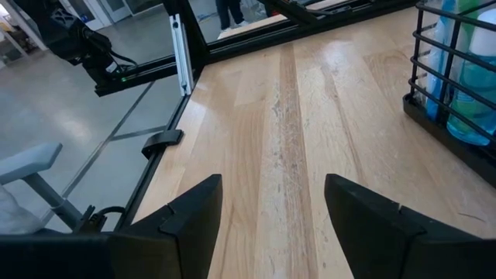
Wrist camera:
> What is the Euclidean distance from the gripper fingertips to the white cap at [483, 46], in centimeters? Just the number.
15.9
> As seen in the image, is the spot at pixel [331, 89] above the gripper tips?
yes
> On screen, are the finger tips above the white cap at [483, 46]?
no
